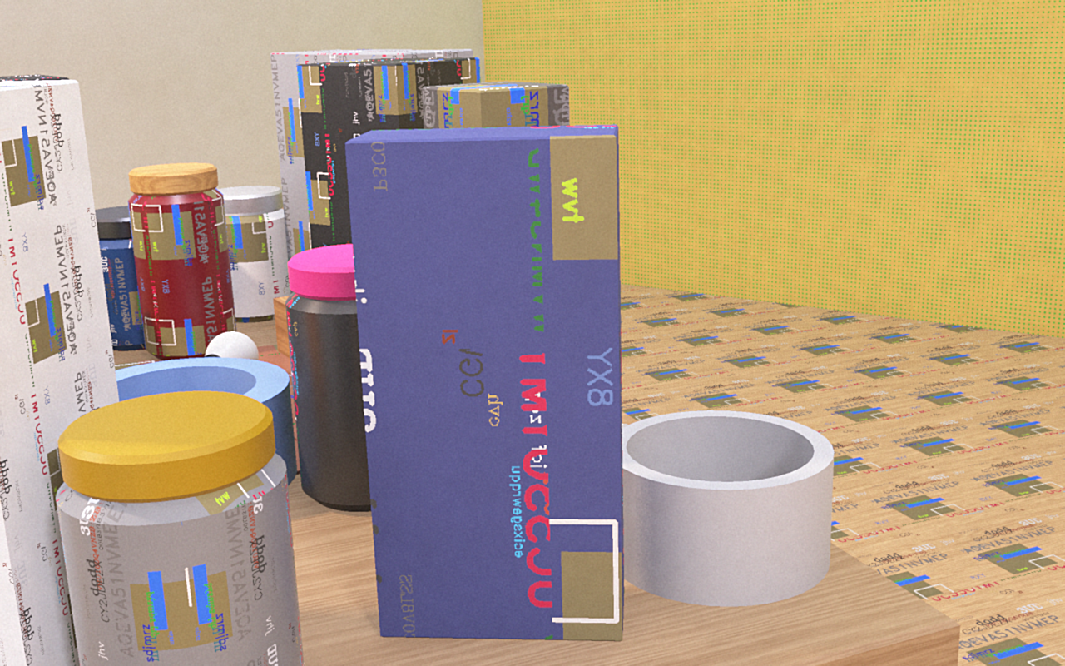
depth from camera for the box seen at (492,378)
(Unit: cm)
41.0 centimetres.

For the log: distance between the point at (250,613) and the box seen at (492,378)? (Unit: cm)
11.0 centimetres.

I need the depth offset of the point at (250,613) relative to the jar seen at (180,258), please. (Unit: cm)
-41.0 centimetres.

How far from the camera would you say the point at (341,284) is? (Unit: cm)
52.2 centimetres.

